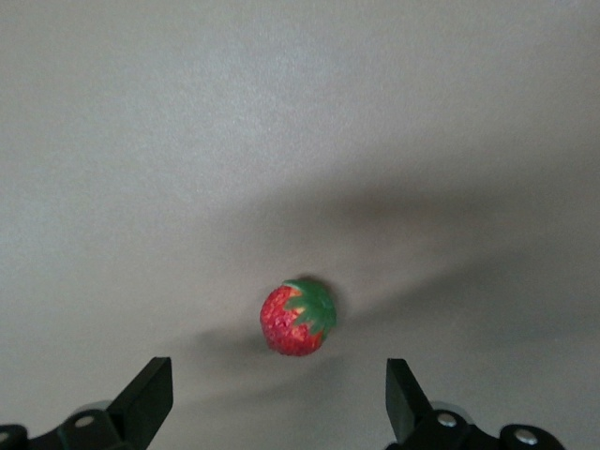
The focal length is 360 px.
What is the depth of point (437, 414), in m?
0.108
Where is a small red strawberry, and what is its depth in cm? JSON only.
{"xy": [298, 309], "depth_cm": 14.7}
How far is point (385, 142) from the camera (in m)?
0.154
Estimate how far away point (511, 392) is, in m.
0.170
